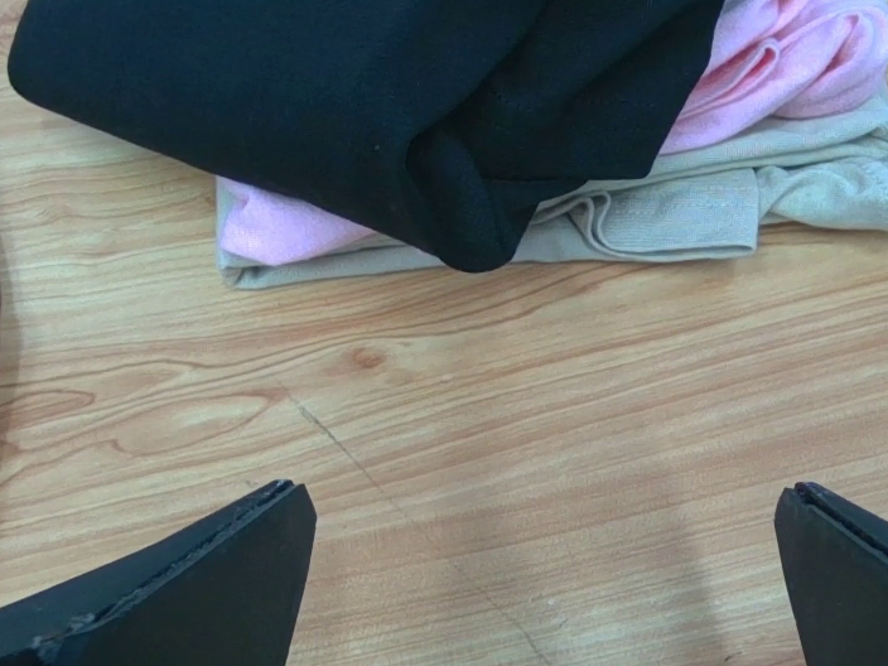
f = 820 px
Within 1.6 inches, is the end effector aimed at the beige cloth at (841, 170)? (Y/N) N
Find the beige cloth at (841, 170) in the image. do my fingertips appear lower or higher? The fingertips are lower in the image.
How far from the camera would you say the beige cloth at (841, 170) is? That's 10 inches.
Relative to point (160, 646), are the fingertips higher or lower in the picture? The fingertips are higher in the picture.
